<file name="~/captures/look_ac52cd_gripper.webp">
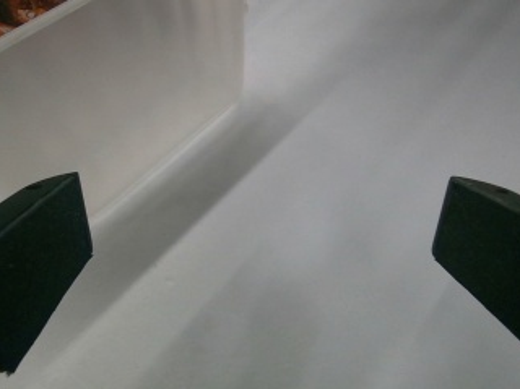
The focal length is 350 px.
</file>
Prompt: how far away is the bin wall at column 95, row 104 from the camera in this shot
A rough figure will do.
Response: 0.12 meters

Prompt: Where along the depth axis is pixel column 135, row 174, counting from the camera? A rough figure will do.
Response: 0.17 meters

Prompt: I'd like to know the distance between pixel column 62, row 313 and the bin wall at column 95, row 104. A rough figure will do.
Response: 0.09 meters

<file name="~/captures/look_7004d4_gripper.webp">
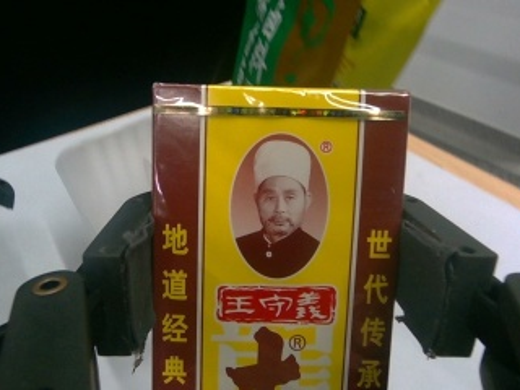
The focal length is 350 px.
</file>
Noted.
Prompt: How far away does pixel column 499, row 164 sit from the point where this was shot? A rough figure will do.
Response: 1.47 meters

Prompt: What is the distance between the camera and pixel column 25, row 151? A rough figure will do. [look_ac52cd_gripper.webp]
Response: 0.11 meters

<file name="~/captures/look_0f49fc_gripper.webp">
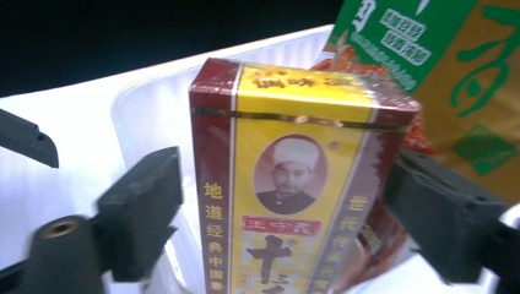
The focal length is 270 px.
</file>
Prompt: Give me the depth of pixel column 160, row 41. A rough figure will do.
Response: 1.07 meters

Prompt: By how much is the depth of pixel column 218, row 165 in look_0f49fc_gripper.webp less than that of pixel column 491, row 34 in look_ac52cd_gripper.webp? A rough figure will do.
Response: 0.14 meters

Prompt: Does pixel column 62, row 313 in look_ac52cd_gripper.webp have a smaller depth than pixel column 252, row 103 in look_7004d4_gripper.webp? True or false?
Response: false

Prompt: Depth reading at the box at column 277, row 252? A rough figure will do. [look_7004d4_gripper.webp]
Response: 0.08 meters

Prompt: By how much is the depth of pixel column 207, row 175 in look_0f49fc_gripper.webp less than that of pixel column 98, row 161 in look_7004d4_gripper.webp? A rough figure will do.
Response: 0.19 meters

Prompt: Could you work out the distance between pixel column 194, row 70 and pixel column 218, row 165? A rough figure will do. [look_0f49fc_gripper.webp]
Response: 0.11 meters

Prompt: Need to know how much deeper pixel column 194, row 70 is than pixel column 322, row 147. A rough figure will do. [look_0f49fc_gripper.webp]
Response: 0.09 meters

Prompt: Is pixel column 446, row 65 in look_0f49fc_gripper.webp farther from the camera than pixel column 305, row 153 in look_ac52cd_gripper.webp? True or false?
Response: false

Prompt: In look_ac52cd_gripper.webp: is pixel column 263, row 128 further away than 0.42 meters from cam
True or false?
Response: false

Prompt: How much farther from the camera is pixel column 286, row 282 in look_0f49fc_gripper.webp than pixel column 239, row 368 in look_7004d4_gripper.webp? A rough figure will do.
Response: 0.04 meters

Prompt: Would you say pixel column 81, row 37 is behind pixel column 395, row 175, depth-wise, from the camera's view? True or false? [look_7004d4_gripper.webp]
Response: true

